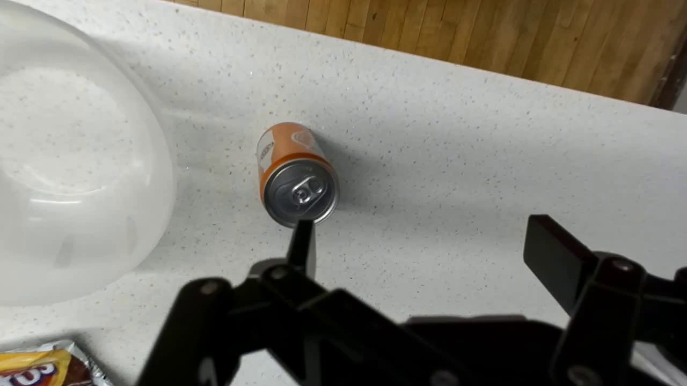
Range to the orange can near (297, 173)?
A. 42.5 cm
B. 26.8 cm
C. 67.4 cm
B
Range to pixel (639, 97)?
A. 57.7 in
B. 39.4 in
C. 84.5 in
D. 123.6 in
A
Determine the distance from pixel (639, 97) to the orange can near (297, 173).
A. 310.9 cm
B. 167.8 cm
B
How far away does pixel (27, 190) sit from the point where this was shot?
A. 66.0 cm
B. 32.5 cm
B
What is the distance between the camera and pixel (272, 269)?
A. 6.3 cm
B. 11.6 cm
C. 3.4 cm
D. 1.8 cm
B
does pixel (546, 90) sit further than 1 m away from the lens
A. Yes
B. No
B
